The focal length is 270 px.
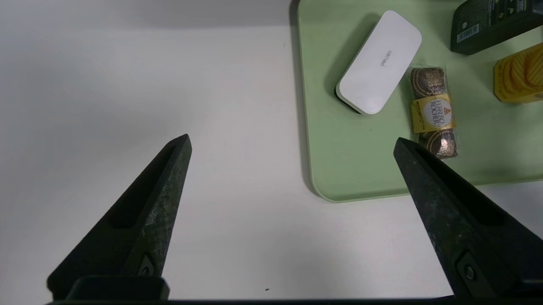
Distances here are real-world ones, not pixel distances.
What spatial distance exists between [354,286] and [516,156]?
11.76 inches

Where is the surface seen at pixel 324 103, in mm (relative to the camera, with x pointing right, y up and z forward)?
(67, 64, 343)

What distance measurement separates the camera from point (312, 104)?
1.118ft

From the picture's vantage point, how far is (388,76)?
1.064ft

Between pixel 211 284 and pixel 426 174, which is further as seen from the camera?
pixel 211 284

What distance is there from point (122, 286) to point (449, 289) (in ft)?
1.427

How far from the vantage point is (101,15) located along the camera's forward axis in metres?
0.309

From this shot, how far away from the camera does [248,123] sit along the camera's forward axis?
32.9cm

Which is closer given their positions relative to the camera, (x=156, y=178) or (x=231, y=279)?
(x=156, y=178)

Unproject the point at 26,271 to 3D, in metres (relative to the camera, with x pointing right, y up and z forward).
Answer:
(-0.256, -0.123, 0.283)

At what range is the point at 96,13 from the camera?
0.308 metres

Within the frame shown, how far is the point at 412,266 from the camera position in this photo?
13.98 inches

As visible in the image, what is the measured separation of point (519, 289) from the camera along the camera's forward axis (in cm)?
6.3

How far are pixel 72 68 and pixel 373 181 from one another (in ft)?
1.240

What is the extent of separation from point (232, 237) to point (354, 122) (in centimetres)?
20.6

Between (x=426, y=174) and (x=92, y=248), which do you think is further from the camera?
(x=426, y=174)

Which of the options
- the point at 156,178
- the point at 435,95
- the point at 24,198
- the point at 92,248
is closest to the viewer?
the point at 92,248

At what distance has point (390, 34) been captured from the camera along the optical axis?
1.076 ft

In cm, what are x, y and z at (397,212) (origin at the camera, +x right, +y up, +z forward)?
(16.5, -7.6, 35.5)

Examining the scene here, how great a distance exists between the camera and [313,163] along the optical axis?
33.7 centimetres

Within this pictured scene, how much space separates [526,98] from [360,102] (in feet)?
0.781

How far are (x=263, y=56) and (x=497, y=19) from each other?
0.272 meters

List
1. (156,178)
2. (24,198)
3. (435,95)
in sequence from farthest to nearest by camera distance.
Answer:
(435,95) → (24,198) → (156,178)
